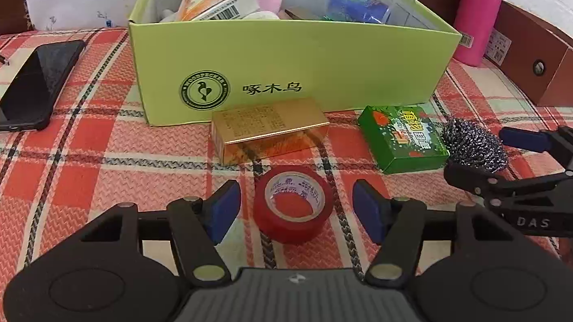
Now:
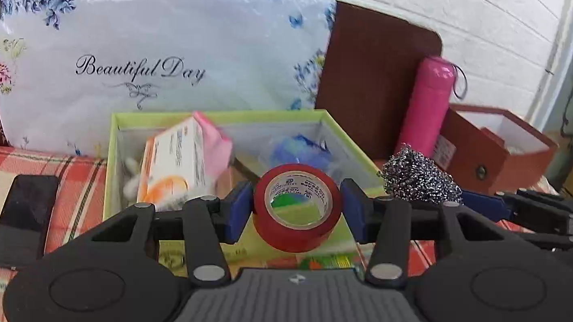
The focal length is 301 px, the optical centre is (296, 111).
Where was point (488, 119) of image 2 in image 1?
hidden
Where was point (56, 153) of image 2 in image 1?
[85, 27]
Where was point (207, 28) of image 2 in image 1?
out of view
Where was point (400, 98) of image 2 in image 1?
out of view
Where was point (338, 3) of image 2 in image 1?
out of view
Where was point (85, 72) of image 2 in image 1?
out of view
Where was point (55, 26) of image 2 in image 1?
out of view
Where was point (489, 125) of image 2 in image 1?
hidden
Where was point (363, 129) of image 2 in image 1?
hidden
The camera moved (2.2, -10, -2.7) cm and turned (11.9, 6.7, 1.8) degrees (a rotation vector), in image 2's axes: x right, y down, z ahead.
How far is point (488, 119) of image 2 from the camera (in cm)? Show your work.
Match in image 1: hidden, so can't triangulate
Depth ~ 60.8 cm
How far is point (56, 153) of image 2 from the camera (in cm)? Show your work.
Match in image 1: (85, 27)
Lens distortion: too large to triangulate
Depth ~ 33.3 cm
